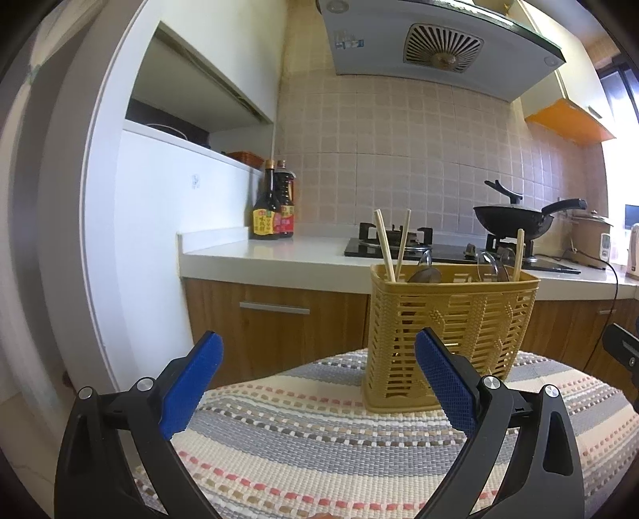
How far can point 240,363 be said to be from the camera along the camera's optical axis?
514 millimetres

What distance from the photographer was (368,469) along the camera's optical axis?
0.149 m

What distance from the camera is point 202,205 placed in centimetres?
54.6

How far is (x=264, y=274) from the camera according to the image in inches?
17.59

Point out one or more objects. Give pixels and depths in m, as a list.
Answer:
- striped woven mat [320,439]: 0.187 m
- yellow lattice basket [479,319]: 0.188 m

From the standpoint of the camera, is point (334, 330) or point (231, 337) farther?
point (231, 337)

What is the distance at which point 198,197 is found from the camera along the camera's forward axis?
52.8cm

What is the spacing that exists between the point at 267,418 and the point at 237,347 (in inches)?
12.68

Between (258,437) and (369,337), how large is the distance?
0.153 meters

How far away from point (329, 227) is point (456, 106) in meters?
0.824

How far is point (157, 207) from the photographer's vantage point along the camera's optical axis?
394 millimetres

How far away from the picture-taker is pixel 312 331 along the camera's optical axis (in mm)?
466

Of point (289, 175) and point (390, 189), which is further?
point (390, 189)

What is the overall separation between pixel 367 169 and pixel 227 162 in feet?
1.849

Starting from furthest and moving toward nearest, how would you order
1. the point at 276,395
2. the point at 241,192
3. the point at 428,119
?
1. the point at 428,119
2. the point at 241,192
3. the point at 276,395

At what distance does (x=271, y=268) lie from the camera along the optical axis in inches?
17.41

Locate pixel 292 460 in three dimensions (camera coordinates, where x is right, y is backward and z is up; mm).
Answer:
(-24, -161, -168)

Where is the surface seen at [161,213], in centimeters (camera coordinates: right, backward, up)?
(-31.2, -40.6, 10.1)
